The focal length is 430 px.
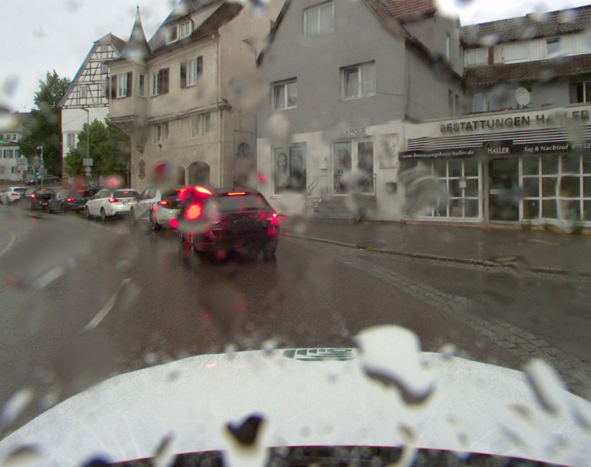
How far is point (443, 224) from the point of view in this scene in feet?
47.0

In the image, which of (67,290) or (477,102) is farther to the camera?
(477,102)

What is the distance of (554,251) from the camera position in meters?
8.85

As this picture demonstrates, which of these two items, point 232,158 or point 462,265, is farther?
point 232,158

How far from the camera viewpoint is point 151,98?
25.6 metres

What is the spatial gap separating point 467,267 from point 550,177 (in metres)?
7.40

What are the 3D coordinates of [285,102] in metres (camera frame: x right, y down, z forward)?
(-0.43, -5.92, 18.98)

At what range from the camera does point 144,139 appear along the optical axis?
27.0 metres

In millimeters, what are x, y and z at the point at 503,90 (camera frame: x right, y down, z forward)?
(11212, -7561, 21772)

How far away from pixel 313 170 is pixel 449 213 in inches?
246

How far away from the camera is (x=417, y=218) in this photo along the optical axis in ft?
49.1

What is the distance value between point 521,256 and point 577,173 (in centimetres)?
529

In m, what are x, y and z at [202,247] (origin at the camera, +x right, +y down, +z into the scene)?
(-1.76, 0.25, 8.28)

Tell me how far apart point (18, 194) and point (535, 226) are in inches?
1435

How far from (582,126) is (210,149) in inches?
662

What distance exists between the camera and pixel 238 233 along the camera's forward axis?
8364mm

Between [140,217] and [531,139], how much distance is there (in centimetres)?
1377

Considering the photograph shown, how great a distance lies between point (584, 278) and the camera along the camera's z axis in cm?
703

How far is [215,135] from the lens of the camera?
2220cm

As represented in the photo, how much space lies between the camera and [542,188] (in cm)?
1299

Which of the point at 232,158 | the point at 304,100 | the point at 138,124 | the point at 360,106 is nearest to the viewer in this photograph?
the point at 360,106

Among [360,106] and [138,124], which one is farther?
[138,124]

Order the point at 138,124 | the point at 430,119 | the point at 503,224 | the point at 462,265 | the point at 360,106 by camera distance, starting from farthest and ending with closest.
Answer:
the point at 138,124
the point at 360,106
the point at 430,119
the point at 503,224
the point at 462,265
